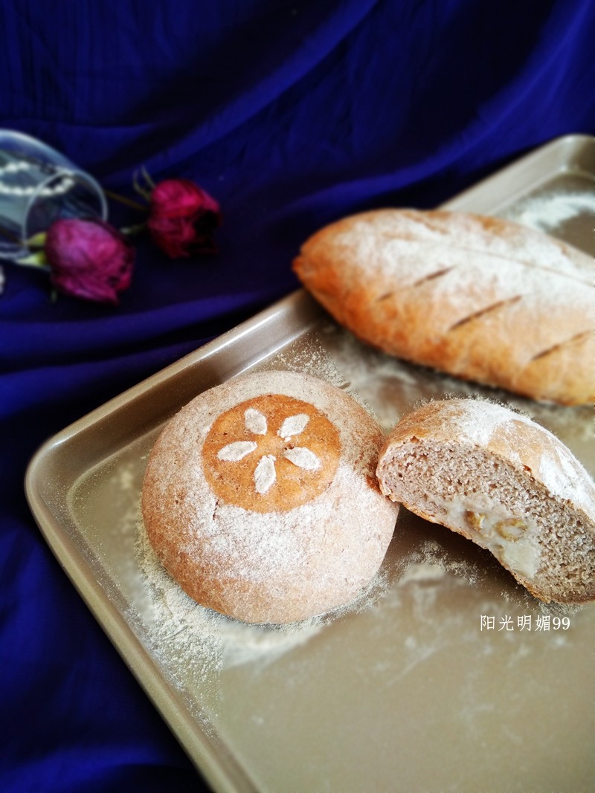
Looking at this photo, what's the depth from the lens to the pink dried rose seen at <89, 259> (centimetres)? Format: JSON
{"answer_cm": 50.8}
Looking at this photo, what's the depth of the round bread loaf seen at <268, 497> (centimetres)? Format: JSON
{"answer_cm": 40.5}
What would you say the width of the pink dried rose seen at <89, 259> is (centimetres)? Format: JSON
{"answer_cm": 4.2}
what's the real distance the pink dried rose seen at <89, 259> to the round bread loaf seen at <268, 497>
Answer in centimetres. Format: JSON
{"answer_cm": 17.8}
